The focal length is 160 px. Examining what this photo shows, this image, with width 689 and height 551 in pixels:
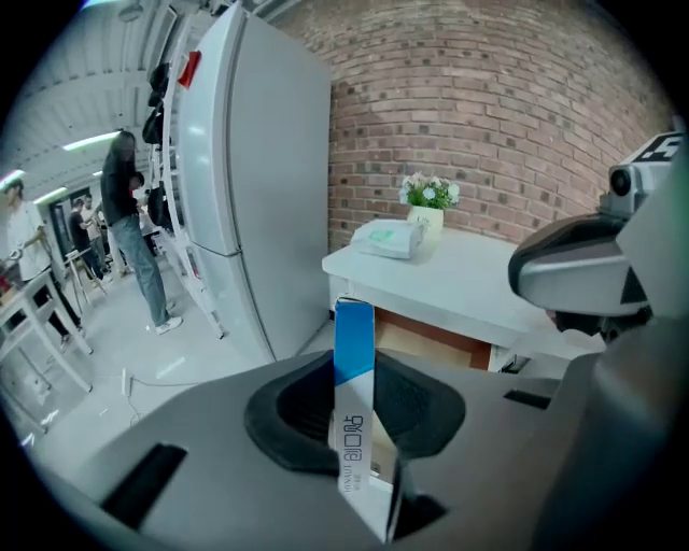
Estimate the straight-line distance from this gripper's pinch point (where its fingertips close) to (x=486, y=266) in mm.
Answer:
317

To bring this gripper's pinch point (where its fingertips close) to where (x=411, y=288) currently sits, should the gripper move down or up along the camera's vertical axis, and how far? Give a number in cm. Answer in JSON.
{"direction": "up", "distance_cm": 3.3}

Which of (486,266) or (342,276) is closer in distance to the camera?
(342,276)

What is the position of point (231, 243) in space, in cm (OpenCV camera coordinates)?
(-33.5, -8.5, 41.5)

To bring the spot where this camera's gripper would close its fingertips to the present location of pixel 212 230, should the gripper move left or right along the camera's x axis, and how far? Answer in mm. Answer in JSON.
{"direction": "left", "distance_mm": 414}

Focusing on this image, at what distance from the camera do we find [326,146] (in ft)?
2.12

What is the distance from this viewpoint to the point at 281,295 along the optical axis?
2.165ft

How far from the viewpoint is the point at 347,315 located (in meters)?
0.09

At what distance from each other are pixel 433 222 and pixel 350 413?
53.5cm

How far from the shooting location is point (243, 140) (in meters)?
0.34

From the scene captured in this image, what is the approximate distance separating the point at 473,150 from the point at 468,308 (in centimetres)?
68.9

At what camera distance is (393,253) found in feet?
0.82

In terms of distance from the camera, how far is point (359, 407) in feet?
0.28

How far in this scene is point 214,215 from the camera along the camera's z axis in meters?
0.36

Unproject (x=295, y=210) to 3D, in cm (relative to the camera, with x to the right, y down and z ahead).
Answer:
(-20.3, -25.0, 61.0)

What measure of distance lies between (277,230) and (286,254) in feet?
0.36

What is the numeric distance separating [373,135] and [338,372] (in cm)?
87.0

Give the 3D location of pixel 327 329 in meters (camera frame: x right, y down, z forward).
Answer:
(-0.124, 0.387, 1.054)

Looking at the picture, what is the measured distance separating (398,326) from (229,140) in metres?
0.69

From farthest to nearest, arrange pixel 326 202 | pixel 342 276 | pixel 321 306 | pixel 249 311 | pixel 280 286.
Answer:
pixel 321 306
pixel 326 202
pixel 280 286
pixel 249 311
pixel 342 276

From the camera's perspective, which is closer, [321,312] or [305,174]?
[305,174]

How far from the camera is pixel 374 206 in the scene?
0.75 m

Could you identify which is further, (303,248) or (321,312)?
(321,312)

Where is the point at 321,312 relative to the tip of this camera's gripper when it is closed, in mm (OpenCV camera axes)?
(-169, 206, 915)

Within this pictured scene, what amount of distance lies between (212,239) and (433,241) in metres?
0.64

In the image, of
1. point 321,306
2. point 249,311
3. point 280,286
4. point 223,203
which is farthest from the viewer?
point 321,306

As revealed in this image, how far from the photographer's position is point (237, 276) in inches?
18.04
